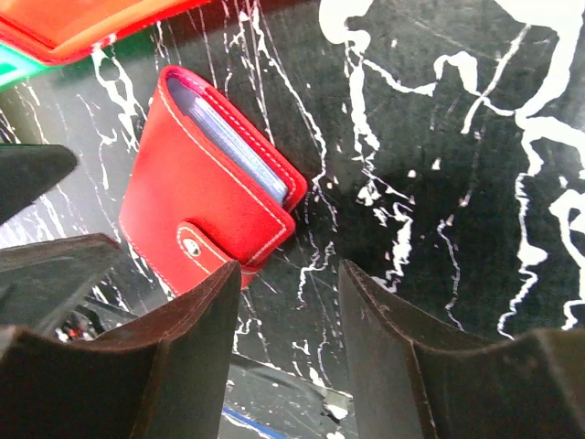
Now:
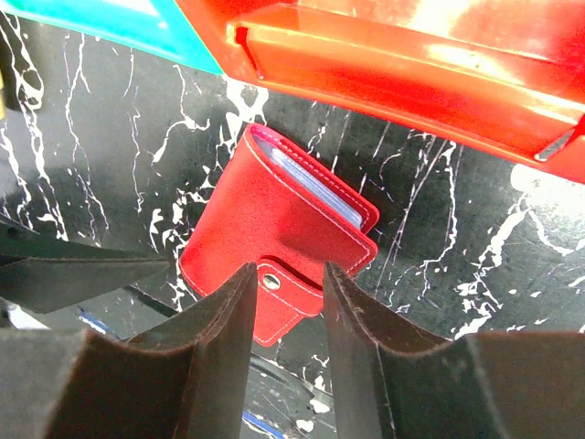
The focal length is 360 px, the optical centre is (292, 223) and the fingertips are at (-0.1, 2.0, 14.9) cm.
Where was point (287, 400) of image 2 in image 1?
[308, 411]
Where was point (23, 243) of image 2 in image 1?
out of view
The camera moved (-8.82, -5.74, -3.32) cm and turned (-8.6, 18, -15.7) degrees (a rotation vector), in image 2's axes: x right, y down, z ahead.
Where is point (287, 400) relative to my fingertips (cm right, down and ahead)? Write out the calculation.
Same point in image 1: (308, 411)
Lens distortion: small
Without the rotation = (308, 411) rotated by (8.6, -18, 15.7) degrees = (151, 337)
Disparity in x = 151 - 287 = -136 px
Pixels from centre = 151 - 292 = -141 px
Depth = (focal length * move right - pixels from centre * move ahead) / disparity = (360 * (-8.82) - (-141) * (-3.32)) / (-136) = (-3175.2 - 468.12) / (-136) = -3643.32 / (-136) = 26.8 cm
Right of the camera = (x - centre x) * depth / focal length = (287 - 292) * 26.8 / 360 = -0.4 cm
Down from the camera = (y - centre y) * depth / focal length = (400 - 223) * 26.8 / 360 = 13.2 cm
Offset = (right, down, depth) - fingertips = (-0.4, 13.2, 26.8) - (-0.1, 2.0, 14.9) = (-0.3, 11.2, 11.9) cm
Between the fingers? no
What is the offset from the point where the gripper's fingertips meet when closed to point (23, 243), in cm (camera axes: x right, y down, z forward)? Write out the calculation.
Same point in image 1: out of view, so can't triangulate
Estimated depth: about 15.9 cm
Right of the camera: about -12.1 cm
Down from the camera: about 0.9 cm
Offset = (right, down, depth) - fingertips = (-12.1, 0.9, 15.9) - (-0.1, 2.0, 14.9) = (-12.0, -1.1, 1.0) cm
Between the fingers? no
